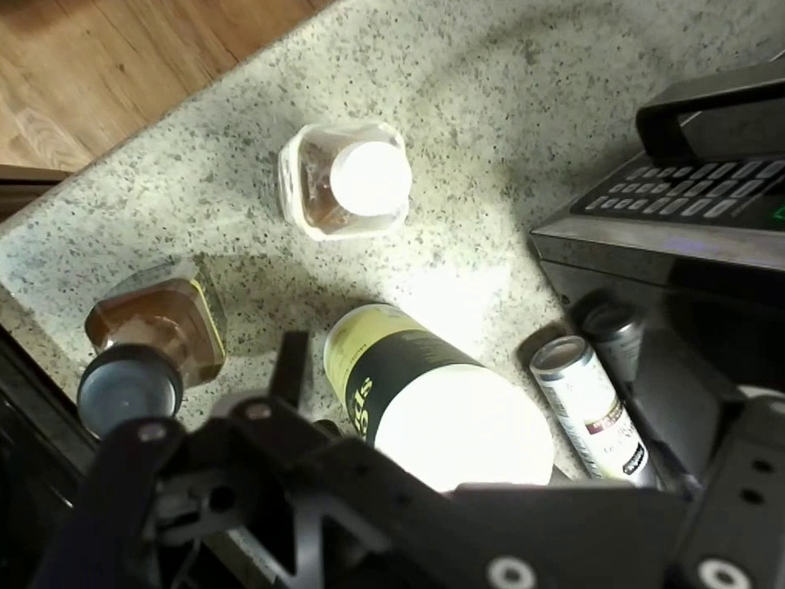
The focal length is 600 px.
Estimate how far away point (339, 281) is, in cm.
47.2
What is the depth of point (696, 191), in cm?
35.5
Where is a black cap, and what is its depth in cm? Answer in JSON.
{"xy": [132, 387], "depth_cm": 24.0}
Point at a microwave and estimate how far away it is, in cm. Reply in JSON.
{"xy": [720, 244], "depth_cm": 29.7}
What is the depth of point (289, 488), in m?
0.096
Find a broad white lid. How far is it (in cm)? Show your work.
Pixel: (372, 177)
Endpoints: (330, 179), (411, 179)
Size in pixels = 411 - 330 = 81 px
True size ≈ 3.4 cm
Distance from the camera = focal length × true size / size in pixels = 600 × 3.4 / 81 = 25.2 cm
